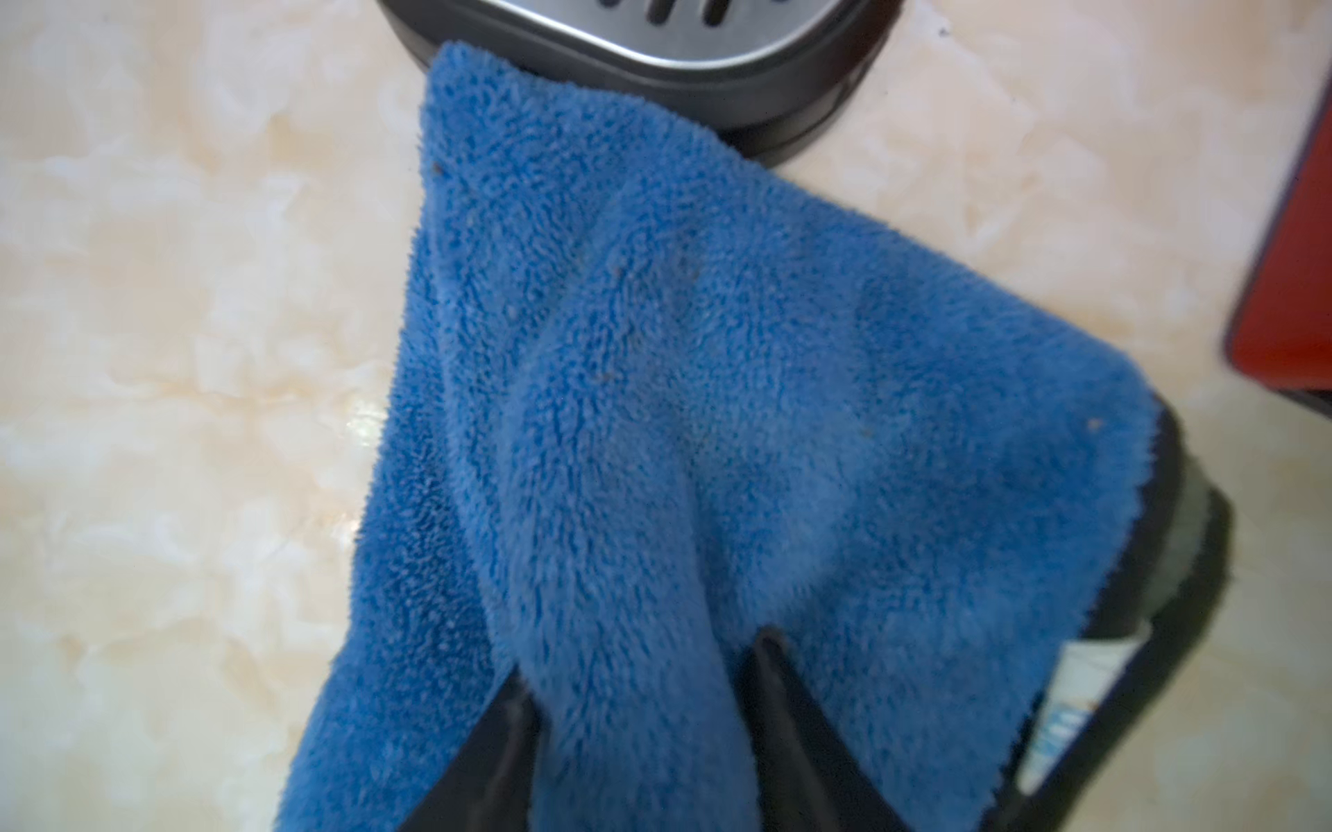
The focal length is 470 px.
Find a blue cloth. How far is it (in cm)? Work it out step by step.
Location: (721, 360)
Edges: (384, 441), (1102, 586)
Size in the image = √((1102 - 384)² + (586 - 441)²) = 732 px
Physical size ≈ 14.6 cm
Distance = focal length × physical size / size in the image = 470 × 14.6 / 732 = 9.4 cm
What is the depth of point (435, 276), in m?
0.089
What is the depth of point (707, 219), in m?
0.091
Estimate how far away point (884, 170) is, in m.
0.103
